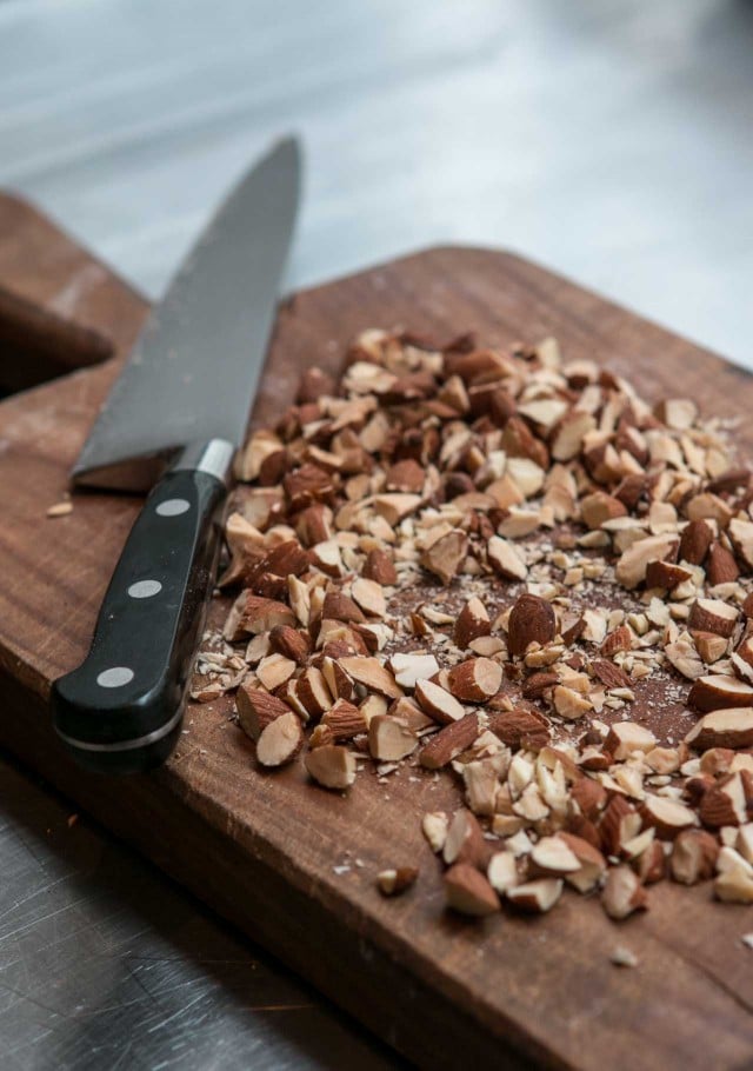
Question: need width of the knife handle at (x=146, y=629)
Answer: 2.4 centimeters.

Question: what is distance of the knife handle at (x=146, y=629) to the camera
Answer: 47.1 centimeters.

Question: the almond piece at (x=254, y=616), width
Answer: 1.1 centimeters.

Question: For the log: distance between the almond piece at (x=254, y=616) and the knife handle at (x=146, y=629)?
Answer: 4.3 centimeters.

